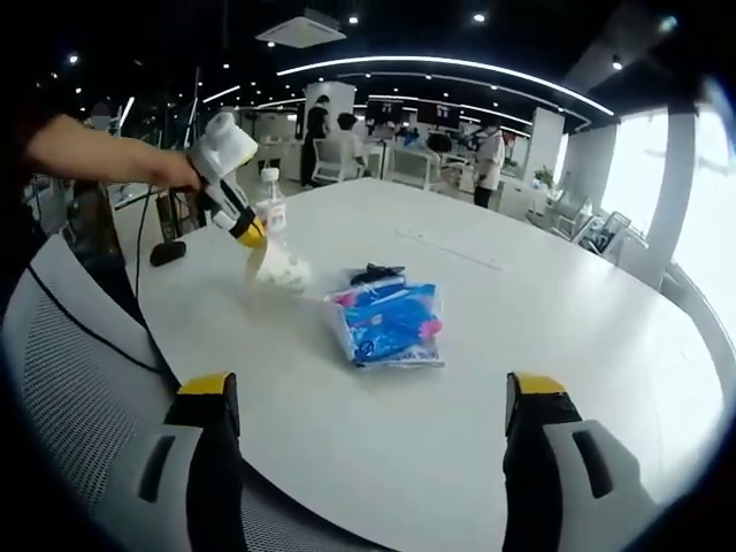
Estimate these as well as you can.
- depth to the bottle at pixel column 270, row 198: 39 cm.
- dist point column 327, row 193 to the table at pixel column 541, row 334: 83 cm.
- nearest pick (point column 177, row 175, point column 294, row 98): Point column 177, row 175.
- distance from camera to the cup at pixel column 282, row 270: 33 cm.
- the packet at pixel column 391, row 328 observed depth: 29 cm.
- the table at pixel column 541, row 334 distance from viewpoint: 34 cm.
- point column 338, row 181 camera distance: 265 cm.
